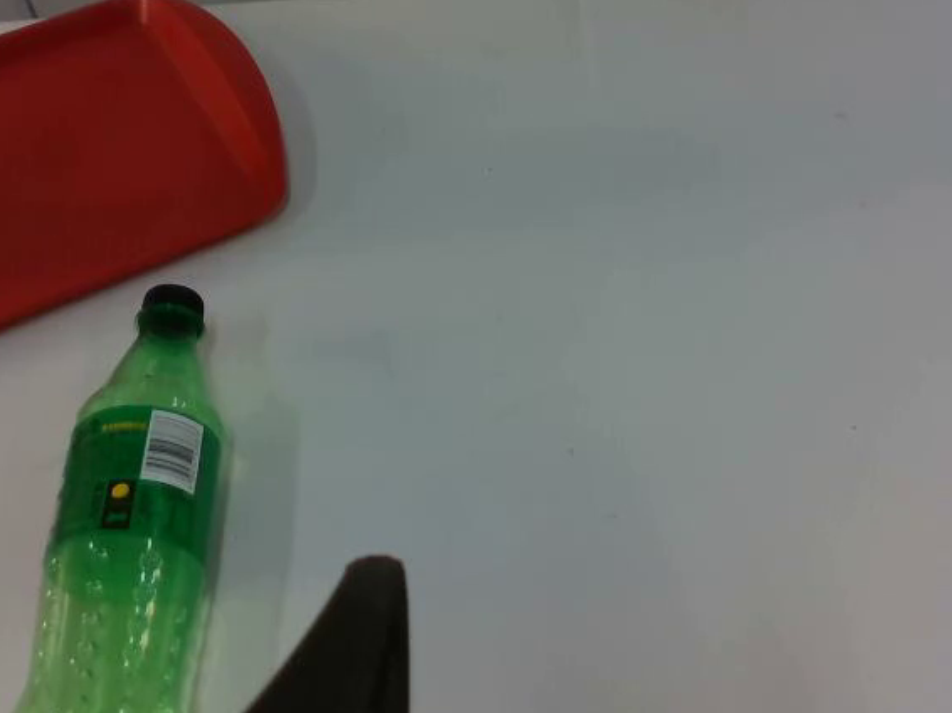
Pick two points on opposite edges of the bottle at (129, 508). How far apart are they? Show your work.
True span: about 5.9 cm
Endpoints: (60, 495), (210, 524)
Apparent span = sqrt((210 - 60)^2 + (524 - 495)^2) = 153 px
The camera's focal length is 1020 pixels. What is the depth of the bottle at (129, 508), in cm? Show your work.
Distance = focal length * true span / apparent span = 1020 * 5.9 / 153 = 39.3 cm
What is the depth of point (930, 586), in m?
0.410
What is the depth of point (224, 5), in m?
0.720
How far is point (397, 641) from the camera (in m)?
0.098
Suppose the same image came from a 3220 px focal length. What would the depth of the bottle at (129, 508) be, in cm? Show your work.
Distance = focal length * true span / apparent span = 3220 * 5.9 / 153 = 124.2 cm
